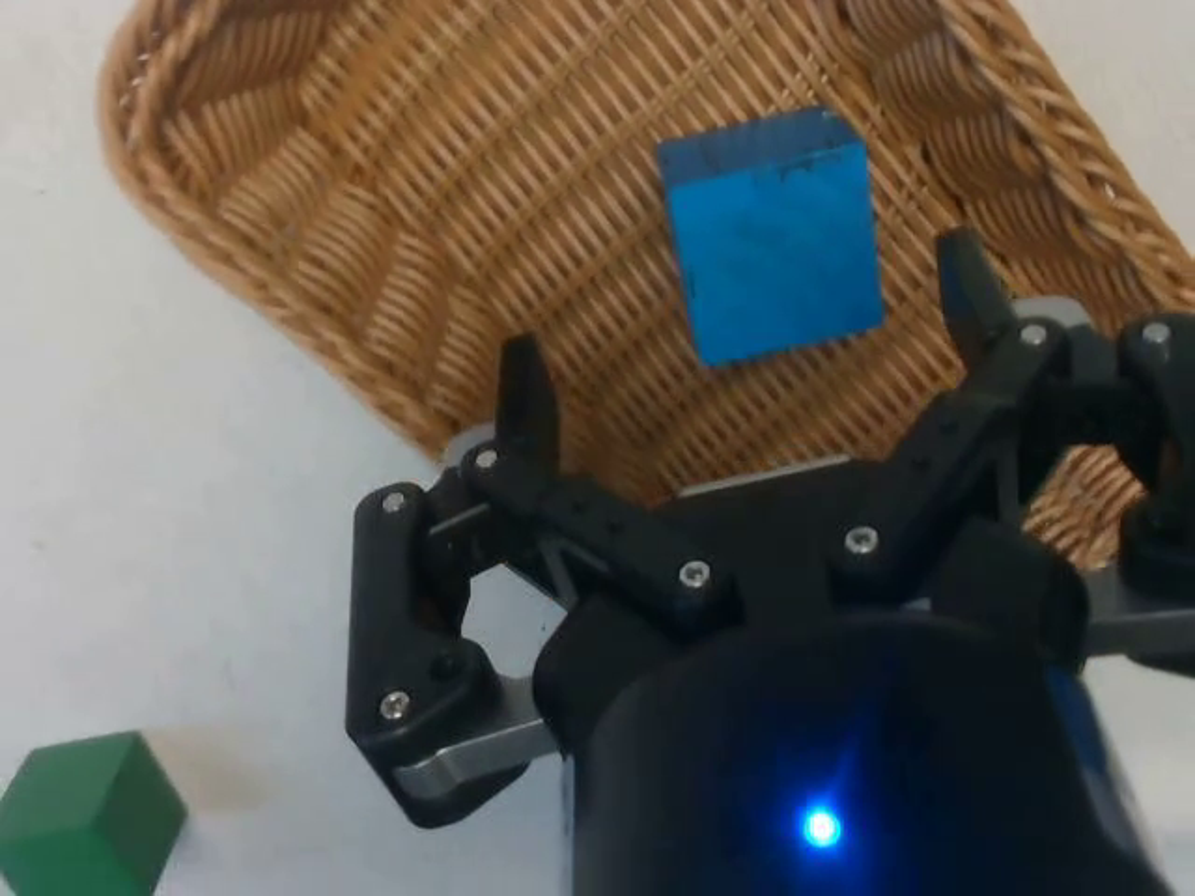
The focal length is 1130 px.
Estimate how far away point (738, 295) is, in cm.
29.3
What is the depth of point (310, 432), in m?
0.395
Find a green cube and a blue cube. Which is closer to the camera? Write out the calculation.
Green cube: at (86, 814), depth ≈ 43.0 cm
Blue cube: at (770, 234), depth ≈ 28.5 cm
Depths: 28.5 < 43.0
Closer: blue cube
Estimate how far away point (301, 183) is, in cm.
31.8
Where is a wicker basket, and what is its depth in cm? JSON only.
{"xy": [299, 226], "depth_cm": 31.2}
